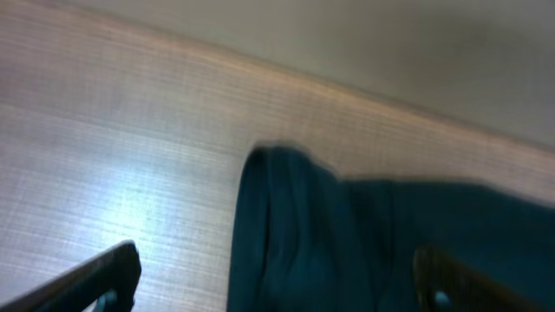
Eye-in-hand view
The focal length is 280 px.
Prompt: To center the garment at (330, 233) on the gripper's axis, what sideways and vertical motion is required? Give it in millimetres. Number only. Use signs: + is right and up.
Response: [+39, -69]

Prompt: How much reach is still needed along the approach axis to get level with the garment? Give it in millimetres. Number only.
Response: 90

